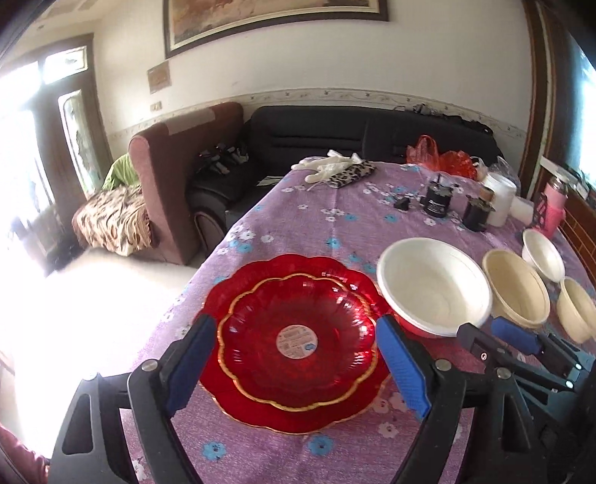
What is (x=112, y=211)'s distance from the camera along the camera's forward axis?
142.3 cm

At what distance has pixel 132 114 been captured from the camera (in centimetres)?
187.9

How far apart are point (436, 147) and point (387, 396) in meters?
1.187

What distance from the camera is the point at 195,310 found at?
270mm

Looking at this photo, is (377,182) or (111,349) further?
(111,349)

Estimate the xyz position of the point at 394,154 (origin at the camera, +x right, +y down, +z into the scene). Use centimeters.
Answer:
(60.0, -55.0, 129.8)

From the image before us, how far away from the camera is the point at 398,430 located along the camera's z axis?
15.1 cm

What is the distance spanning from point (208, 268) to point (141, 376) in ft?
0.950

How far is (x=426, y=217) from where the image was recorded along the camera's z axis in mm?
436

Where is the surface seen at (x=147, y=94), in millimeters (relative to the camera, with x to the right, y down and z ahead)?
(-1567, -1572, 1712)

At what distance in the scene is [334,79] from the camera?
4.548 feet

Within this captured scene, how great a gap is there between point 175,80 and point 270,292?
235.1 centimetres

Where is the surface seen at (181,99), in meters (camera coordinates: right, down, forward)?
(-1.091, -1.368, 1.716)

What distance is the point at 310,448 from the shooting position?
145 millimetres

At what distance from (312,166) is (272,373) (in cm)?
54.1

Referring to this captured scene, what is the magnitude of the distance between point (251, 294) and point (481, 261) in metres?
0.384

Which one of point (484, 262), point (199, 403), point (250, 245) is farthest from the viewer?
point (250, 245)

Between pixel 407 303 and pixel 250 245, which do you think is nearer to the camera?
pixel 407 303

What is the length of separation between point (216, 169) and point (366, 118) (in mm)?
994

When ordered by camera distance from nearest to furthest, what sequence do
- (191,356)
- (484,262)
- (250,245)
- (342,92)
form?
1. (191,356)
2. (484,262)
3. (250,245)
4. (342,92)

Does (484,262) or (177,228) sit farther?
(177,228)

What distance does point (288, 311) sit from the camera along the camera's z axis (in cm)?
27.0

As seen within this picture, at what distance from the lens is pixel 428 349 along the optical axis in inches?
8.56
